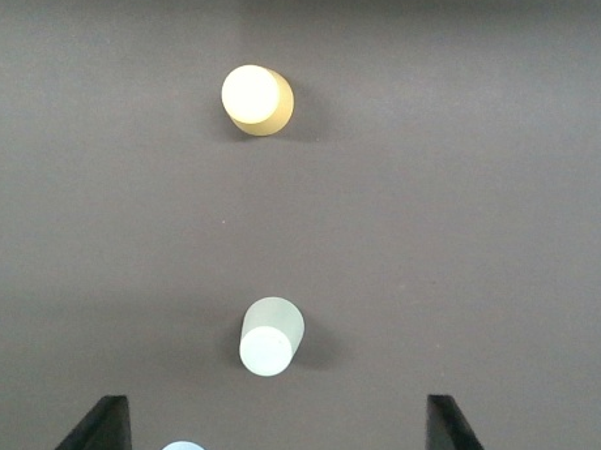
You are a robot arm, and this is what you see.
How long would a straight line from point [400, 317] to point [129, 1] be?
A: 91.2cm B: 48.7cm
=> B
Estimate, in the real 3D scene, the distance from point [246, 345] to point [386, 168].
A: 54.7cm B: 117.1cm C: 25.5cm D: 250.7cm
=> C
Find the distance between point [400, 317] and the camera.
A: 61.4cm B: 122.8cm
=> A
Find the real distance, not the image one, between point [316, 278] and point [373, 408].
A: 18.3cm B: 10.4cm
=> A
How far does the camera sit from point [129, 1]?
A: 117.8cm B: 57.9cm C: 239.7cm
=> B
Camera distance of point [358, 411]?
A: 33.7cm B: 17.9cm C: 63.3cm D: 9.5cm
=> C
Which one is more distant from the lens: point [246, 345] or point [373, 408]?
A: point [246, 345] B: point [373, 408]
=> B
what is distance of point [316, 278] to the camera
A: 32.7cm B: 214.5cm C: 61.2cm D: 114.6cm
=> C
